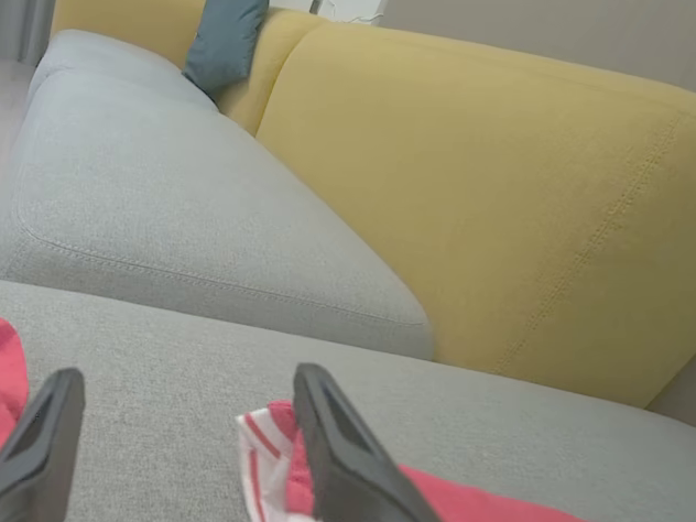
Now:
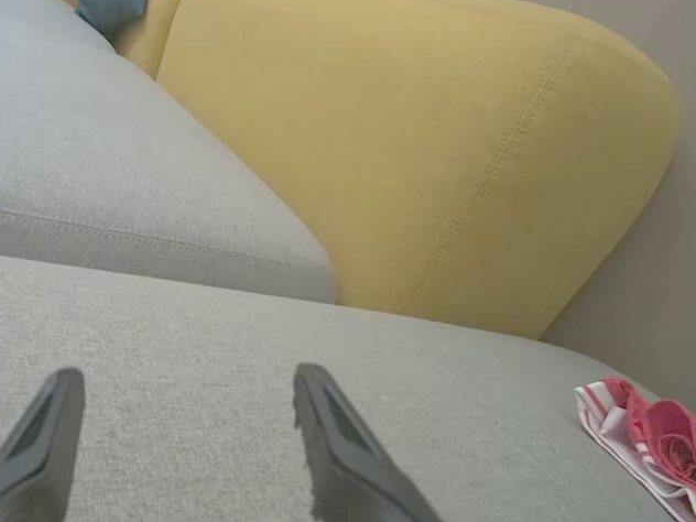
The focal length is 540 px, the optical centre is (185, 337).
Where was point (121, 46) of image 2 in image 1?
[224, 106]
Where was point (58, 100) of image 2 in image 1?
[177, 163]
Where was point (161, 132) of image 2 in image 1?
[267, 192]
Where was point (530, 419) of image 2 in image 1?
[629, 485]
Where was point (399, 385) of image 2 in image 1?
[498, 443]
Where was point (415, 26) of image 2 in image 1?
[519, 99]
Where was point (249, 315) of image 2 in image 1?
[356, 369]
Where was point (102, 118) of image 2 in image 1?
[216, 180]
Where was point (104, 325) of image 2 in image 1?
[235, 371]
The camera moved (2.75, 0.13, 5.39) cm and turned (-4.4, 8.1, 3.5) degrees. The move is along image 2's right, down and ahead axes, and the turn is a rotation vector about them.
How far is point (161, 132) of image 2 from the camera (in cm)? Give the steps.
In image 1: (267, 192)
Lens distortion: small
Corrected for the turn = (267, 192) rotated by (4.4, -8.1, -3.5) degrees = (181, 146)
Disparity in x = 181 - 161 = 20 px
Pixels from centre = 181 - 185 = -4 px
Depth = (focal length * move right - pixels from centre * move ahead) / disparity = (540 * 2.75 - (-4) * 5.39) / 20 = (1485 - (-21.56)) / 20 = 1506.56 / 20 = 75.3 cm
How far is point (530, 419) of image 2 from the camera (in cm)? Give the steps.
In image 1: (629, 485)
Lens distortion: too large to triangulate
Estimated depth: about 36.8 cm
